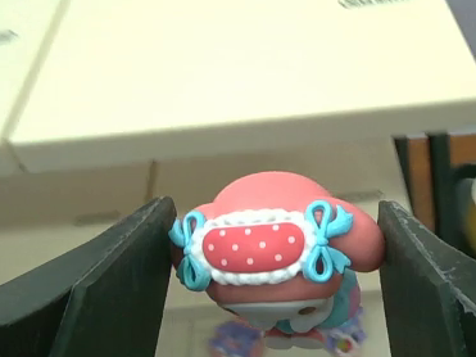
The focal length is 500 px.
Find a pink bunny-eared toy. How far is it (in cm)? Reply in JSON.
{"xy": [275, 249], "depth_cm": 11.1}
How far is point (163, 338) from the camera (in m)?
0.567
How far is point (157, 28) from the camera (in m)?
0.287
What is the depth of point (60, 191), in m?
0.465
